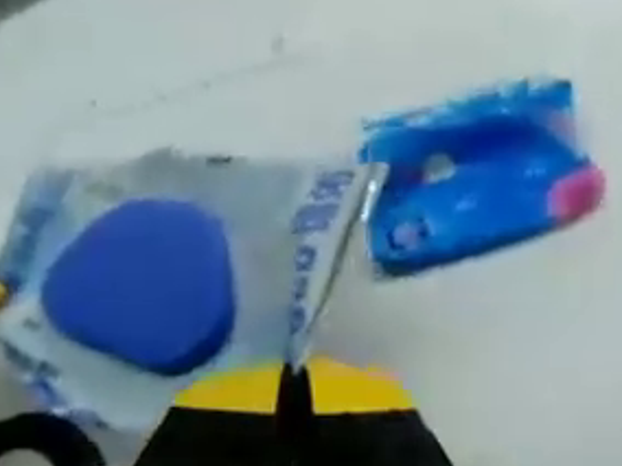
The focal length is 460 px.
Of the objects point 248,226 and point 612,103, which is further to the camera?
point 612,103

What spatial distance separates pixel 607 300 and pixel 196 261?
184 millimetres

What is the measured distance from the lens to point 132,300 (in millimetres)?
174

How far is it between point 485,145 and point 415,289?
0.085m

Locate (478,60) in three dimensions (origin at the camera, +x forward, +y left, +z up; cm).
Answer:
(31.0, -12.5, 12.3)

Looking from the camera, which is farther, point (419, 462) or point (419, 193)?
point (419, 193)

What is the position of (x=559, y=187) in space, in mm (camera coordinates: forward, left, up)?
(217, -129, 19)

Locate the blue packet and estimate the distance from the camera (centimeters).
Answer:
(480, 176), 23.0 centimeters

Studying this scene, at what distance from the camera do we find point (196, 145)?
0.331 m

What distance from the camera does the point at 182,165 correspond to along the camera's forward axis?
205mm

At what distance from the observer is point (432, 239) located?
22.0 centimetres

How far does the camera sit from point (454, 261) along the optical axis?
22.2 centimetres

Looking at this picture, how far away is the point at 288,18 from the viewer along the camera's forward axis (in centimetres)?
41.9

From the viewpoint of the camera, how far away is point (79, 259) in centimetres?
20.0

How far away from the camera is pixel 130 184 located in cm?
21.9

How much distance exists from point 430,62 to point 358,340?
0.217m

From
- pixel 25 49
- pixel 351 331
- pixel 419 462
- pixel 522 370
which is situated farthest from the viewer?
pixel 25 49

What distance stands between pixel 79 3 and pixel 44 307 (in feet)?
2.405
